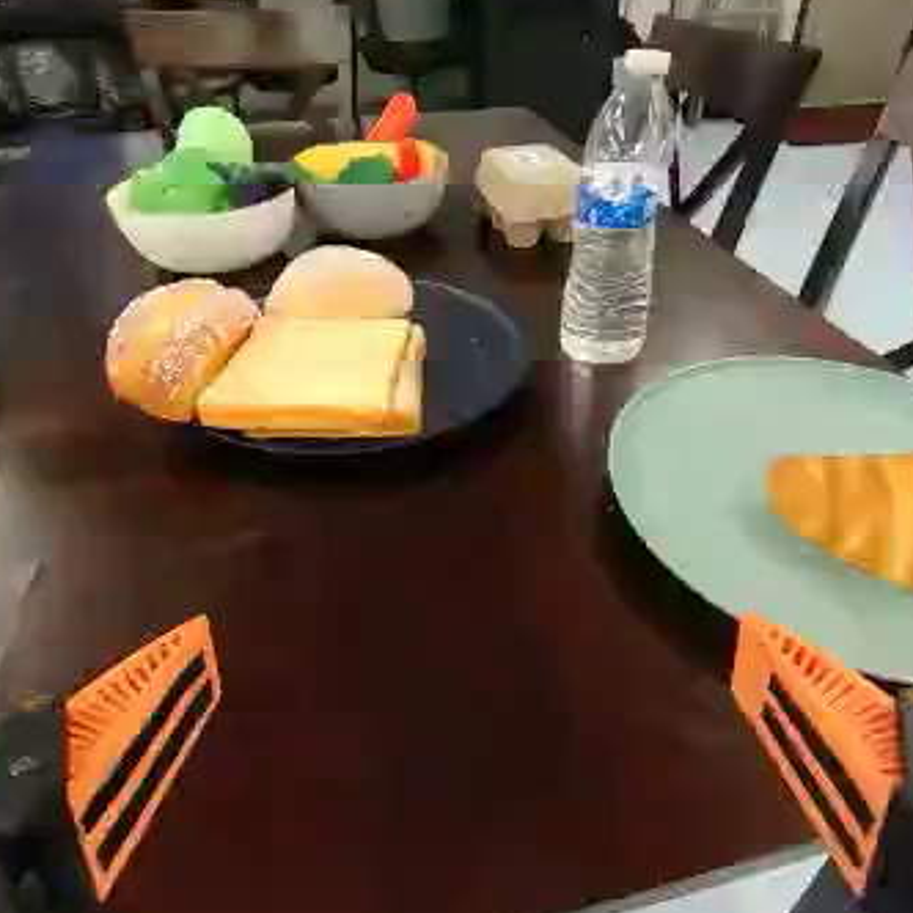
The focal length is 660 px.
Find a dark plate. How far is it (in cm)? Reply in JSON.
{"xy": [493, 364], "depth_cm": 46.5}
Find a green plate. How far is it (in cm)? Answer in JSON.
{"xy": [697, 471], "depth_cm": 37.0}
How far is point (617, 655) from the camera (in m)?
0.285
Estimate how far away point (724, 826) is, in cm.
23.0
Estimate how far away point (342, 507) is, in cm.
36.0
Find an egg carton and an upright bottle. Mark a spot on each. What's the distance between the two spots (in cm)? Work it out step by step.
Egg carton: pixel (526, 193), depth ≈ 61.7 cm
Upright bottle: pixel (611, 243), depth ≈ 42.2 cm
Difference across the image ≈ 12.5 cm
Depth difference = 61.7 − 42.2 = 19.5 cm
Total distance = √(difference across the image² + depth difference²) = √(12.5² + 19.5²) = 23.2 cm
